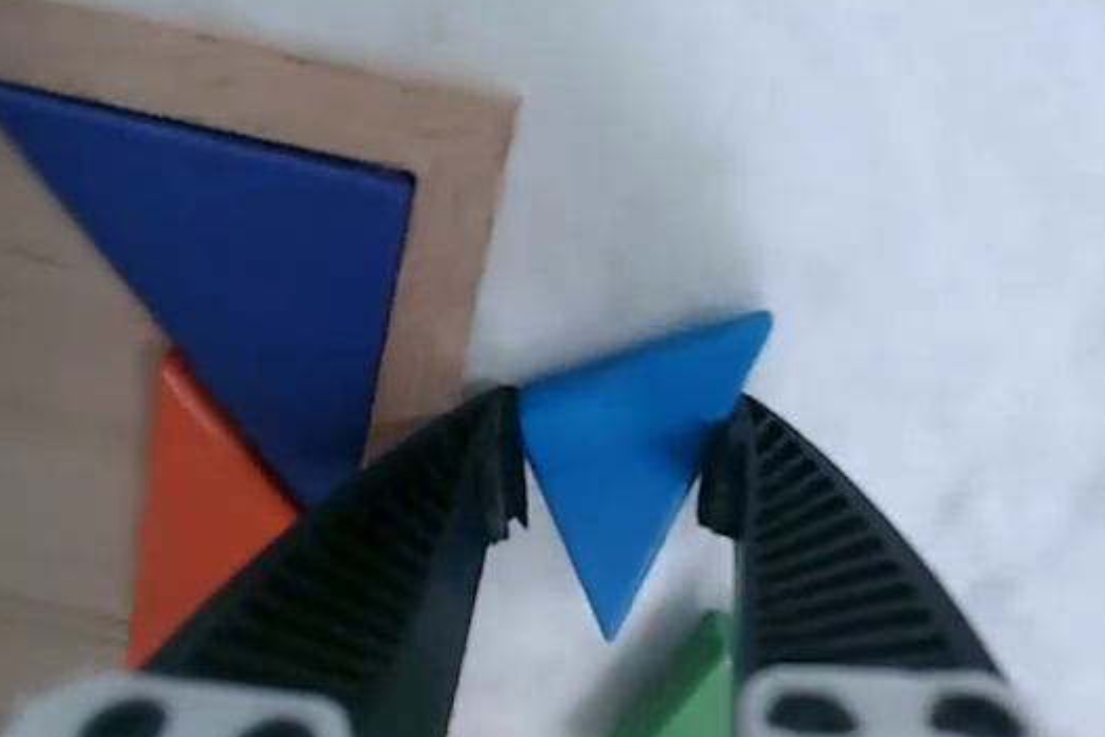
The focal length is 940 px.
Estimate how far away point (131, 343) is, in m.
0.11
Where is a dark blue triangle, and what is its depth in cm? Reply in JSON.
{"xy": [232, 246], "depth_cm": 10.1}
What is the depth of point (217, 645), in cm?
8.4
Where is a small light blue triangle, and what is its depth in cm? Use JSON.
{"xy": [629, 435], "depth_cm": 11.2}
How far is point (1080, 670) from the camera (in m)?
0.13
